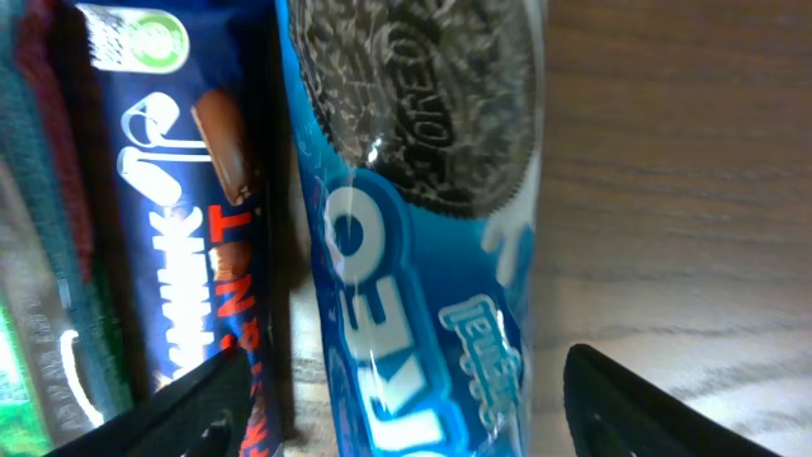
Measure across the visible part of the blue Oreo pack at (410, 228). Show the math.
Real size ≈ 3.8 cm
Edges: (311, 228), (533, 228)
Apparent size = 533 − 311 = 222 px
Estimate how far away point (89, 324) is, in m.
0.095
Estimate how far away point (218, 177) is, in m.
0.081
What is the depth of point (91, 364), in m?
0.097
